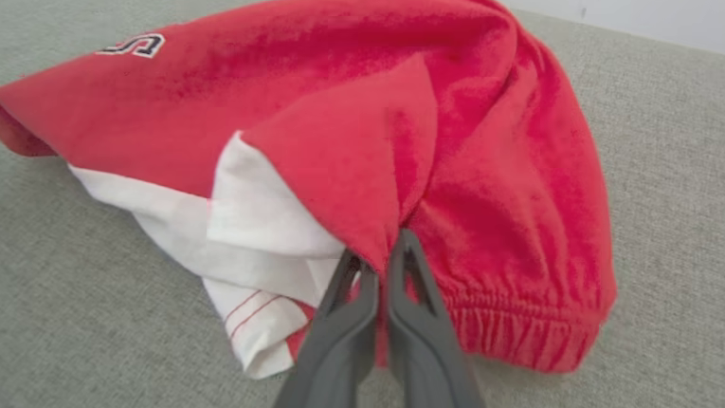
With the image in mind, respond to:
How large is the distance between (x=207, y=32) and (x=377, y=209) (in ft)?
0.279

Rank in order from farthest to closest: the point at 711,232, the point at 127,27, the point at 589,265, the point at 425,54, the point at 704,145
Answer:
the point at 127,27 > the point at 704,145 > the point at 711,232 > the point at 425,54 > the point at 589,265

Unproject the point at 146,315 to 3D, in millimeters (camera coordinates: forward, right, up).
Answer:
(153, -69, -35)

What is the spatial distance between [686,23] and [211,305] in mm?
580

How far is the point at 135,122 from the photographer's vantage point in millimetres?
145

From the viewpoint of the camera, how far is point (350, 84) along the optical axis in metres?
0.126

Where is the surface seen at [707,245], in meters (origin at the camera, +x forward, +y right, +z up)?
(0.163, 0.125, -0.015)

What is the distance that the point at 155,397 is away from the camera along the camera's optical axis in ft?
0.451

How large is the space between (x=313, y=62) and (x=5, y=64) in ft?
0.695

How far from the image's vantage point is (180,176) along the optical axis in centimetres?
13.9

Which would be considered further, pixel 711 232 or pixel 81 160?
pixel 711 232

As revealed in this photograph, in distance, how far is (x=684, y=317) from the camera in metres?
0.145

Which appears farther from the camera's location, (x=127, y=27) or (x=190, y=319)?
(x=127, y=27)

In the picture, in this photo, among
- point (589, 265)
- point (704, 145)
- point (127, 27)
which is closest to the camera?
point (589, 265)

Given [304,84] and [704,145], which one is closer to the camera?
[304,84]

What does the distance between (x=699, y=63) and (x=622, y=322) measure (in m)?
0.219

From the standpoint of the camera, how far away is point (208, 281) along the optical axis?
0.142 metres

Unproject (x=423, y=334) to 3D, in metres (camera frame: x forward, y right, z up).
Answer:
(0.074, 0.009, -0.020)

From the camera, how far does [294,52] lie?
0.140 m

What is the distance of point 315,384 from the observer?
0.219ft

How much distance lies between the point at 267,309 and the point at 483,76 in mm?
91

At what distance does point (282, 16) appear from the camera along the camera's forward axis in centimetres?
13.7

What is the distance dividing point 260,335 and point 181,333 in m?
0.032
